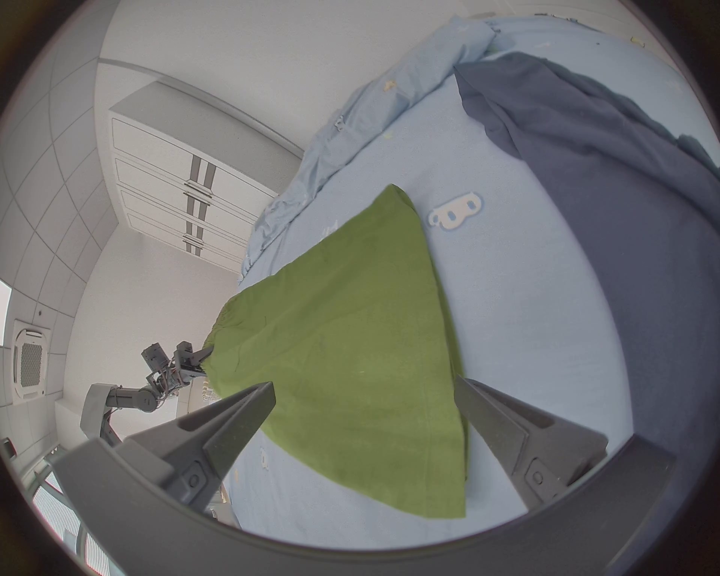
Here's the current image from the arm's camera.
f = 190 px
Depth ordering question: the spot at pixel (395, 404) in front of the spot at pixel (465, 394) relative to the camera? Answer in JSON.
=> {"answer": false}
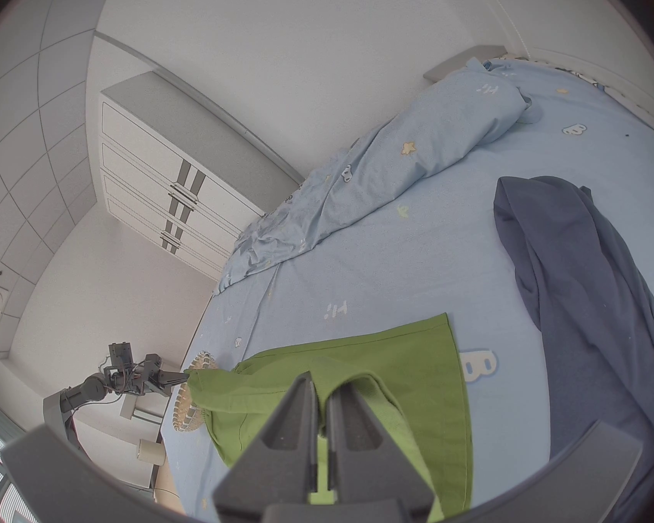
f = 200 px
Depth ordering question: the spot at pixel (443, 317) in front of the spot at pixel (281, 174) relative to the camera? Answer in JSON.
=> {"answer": true}
